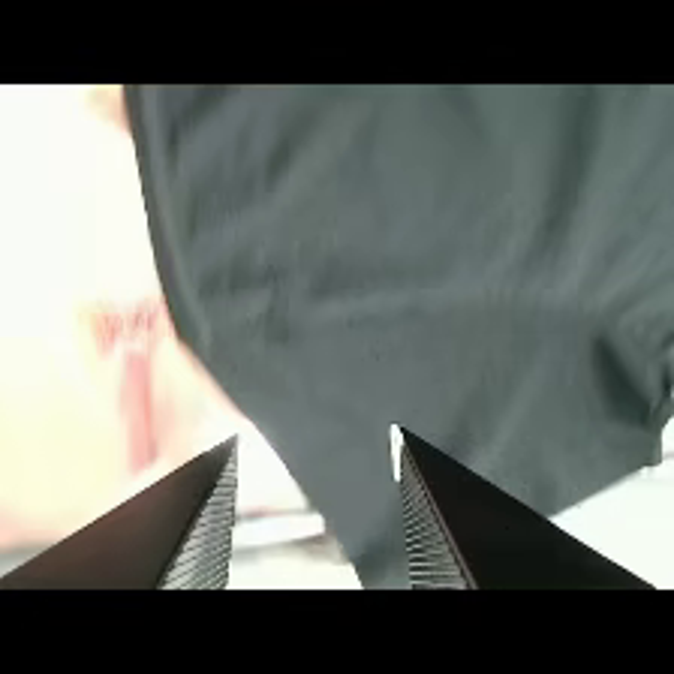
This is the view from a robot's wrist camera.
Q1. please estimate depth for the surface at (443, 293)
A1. Roughly 11.6 inches

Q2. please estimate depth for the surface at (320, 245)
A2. Roughly 10.5 inches

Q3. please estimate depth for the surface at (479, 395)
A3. Roughly 13.2 inches

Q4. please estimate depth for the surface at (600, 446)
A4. Roughly 15.1 inches

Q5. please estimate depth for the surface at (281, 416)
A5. Roughly 12.0 inches

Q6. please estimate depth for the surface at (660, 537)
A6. Roughly 17.9 inches

